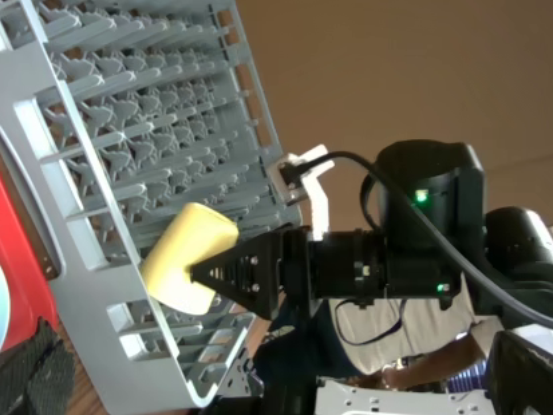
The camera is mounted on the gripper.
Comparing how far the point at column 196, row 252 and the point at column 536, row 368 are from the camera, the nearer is the point at column 536, row 368.
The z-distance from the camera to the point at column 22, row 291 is 367 mm.
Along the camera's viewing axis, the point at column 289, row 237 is 332 mm out.
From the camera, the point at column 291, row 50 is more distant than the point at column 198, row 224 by 475 mm.
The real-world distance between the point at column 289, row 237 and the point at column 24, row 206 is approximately 228 mm.
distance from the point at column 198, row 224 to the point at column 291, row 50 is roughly 583 mm
